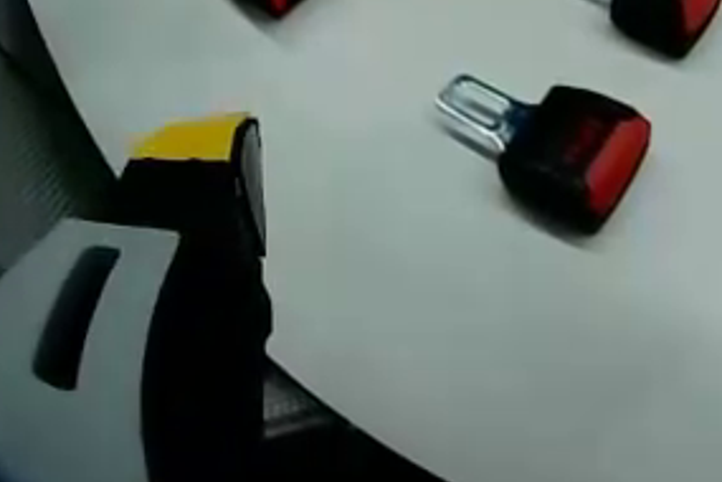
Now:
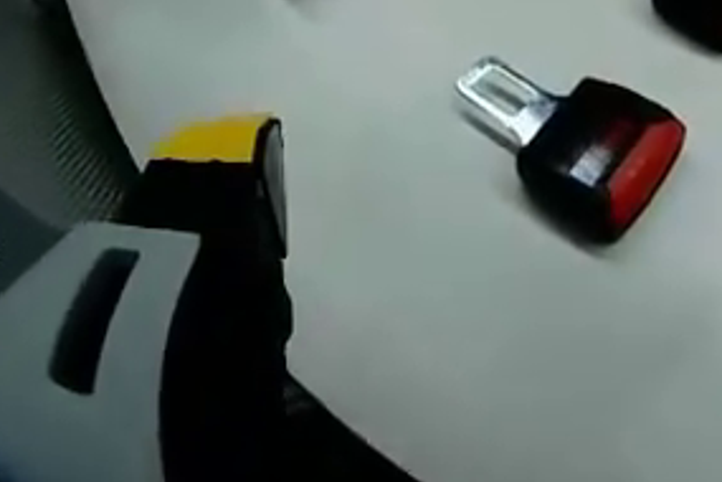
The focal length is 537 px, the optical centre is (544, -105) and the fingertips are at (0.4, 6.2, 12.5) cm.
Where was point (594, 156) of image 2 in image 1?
[568, 153]
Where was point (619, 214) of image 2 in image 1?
[597, 205]
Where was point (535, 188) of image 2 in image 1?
[516, 189]
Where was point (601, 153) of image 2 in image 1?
[575, 150]
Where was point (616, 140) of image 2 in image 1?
[589, 138]
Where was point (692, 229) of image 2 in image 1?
[665, 218]
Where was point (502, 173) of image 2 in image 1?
[484, 178]
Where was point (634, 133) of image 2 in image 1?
[604, 130]
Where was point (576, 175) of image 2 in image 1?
[554, 172]
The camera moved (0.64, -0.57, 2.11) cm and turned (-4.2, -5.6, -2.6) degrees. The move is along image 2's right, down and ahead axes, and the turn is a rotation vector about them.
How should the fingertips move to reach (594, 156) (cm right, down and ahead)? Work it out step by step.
In image 1: (568, 153)
Lens distortion: noticeable, but triangulation still works here
With the camera's turn undone = (568, 153) rotated by (4.2, 5.6, 2.6) degrees = (609, 110)
Parallax in y = 110 − 156 = -46 px
Pixels from centre = 110 − (-105) = 215 px
Depth = (focal length × move down − pixels from centre × move ahead) / parallax = (537 × (-0.57) − 215 × 2.11) / (-46) = (-306.09 − 453.65) / (-46) = -759.74 / (-46) = 16.5 cm
Right of the camera ≈ 1.6 cm
Down from the camera ≈ 8.7 cm
From the fingertips = (right, down, depth) − fingertips = (1.6, 8.7, 16.5) − (0.4, 6.2, 12.5) = (1.2, 2.5, 4.0) cm
Between the fingers? no
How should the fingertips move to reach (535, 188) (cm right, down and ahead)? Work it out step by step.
In image 1: (516, 189)
Lens distortion: noticeable, but triangulation still works here
With the camera's turn undone = (516, 189) rotated by (4.2, 5.6, 2.6) degrees = (557, 139)
Parallax in y = 139 − 188 = -49 px
Pixels from centre = 139 − (-105) = 244 px
Depth = (focal length × move down − pixels from centre × move ahead) / parallax = (537 × (-0.57) − 244 × 2.11) / (-49) = (-306.09 − 514.84) / (-49) = -820.93 / (-49) = 16.8 cm
Right of the camera ≈ -0.3 cm
Down from the camera ≈ 10.3 cm
From the fingertips = (right, down, depth) − fingertips = (-0.3, 10.3, 16.8) − (0.4, 6.2, 12.5) = (-0.7, 4.1, 4.3) cm
Between the fingers? no
